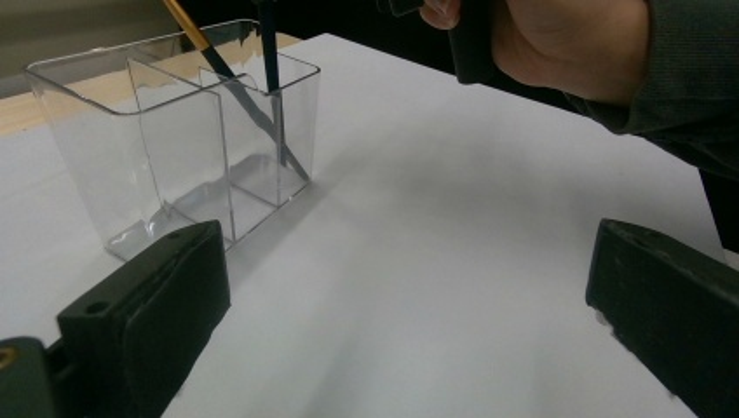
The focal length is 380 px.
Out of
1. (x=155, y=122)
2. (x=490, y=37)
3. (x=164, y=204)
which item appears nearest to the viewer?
(x=155, y=122)

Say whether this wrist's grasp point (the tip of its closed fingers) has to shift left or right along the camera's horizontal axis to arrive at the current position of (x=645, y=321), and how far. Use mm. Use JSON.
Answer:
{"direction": "right", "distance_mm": 47}

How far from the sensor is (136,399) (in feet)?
0.185

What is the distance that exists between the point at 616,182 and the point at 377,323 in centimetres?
28.5

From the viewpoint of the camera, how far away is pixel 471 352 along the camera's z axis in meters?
0.195

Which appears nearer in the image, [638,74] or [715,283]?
[715,283]

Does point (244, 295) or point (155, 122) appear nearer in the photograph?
point (155, 122)

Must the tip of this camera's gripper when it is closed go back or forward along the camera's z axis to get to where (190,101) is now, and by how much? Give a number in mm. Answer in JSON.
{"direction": "forward", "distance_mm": 38}

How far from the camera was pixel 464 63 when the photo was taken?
23.4 cm

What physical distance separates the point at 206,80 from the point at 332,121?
0.501 ft

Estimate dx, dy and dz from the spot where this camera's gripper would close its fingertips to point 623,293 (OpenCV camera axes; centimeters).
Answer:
(4.6, 1.1, -3.2)

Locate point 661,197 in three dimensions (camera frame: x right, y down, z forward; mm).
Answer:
(266, -11, 342)

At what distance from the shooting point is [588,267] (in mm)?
257

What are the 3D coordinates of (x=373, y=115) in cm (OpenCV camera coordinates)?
(0.4, -9.4, 38.2)

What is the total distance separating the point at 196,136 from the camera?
0.529ft

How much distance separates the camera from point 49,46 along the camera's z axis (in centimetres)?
123.6

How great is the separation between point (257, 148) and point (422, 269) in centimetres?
12.0

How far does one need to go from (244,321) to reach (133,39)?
5.602 ft

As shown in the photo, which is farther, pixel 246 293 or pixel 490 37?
pixel 490 37

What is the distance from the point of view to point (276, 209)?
252mm

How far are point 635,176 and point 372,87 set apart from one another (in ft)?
0.937

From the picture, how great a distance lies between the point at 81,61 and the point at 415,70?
0.403 metres

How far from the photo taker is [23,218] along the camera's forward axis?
21.6 cm

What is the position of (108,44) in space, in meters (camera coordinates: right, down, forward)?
(-0.975, -0.617, 1.400)

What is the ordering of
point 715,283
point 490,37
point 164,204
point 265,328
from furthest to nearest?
point 490,37 > point 265,328 > point 164,204 > point 715,283

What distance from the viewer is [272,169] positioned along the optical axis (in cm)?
22.6

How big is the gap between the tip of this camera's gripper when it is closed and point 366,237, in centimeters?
13.5
